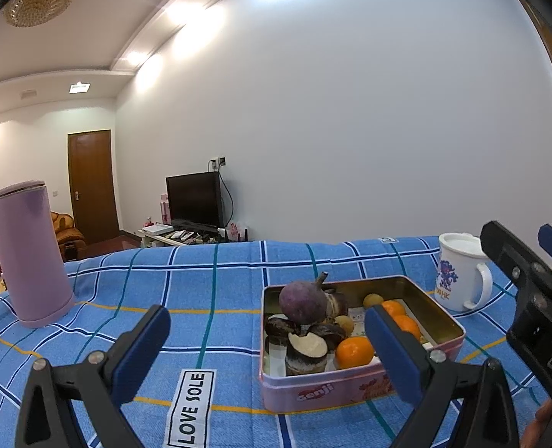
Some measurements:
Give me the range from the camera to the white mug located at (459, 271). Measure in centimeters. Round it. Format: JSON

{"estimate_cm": 25}

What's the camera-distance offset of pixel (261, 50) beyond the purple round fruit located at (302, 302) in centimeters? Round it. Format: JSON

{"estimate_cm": 120}

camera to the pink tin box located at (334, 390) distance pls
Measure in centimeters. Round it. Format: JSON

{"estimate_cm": 15}

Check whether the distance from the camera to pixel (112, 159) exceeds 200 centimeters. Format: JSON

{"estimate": true}

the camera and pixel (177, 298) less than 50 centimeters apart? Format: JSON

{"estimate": true}

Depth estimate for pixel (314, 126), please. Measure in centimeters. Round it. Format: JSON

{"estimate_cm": 135}

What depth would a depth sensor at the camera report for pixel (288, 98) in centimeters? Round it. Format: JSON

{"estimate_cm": 141}

